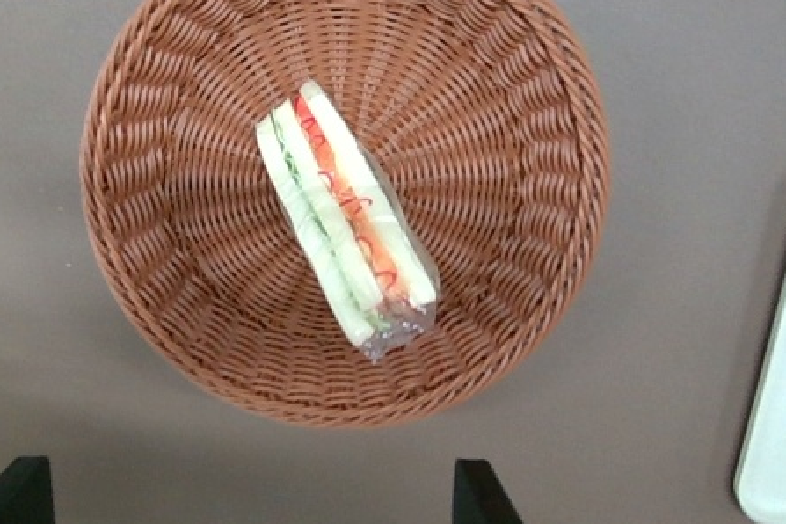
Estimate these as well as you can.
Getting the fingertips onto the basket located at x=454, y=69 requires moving 99 millimetres right, 117 millimetres up and 256 millimetres forward.
